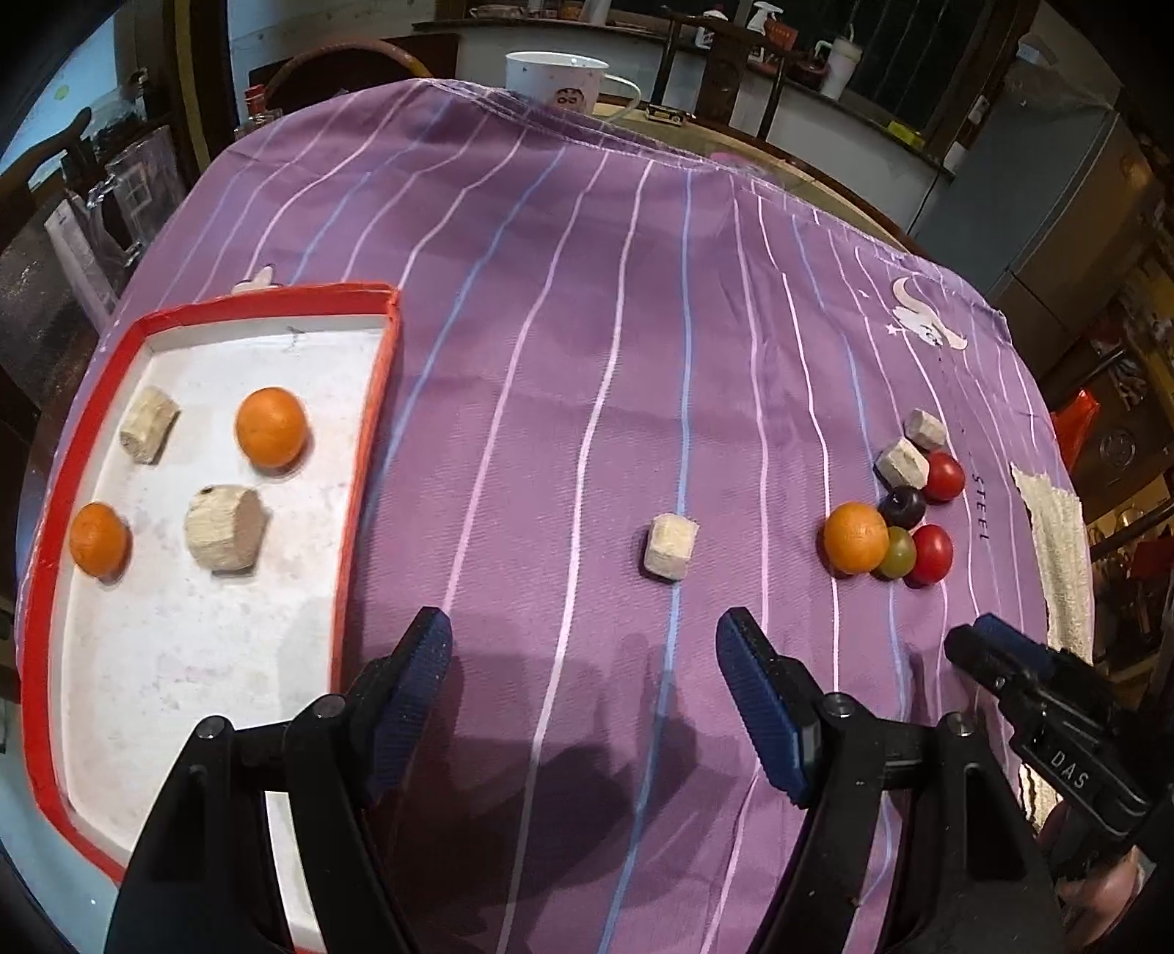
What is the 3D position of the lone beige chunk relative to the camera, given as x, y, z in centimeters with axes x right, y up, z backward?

(3.2, -1.8, -16.7)

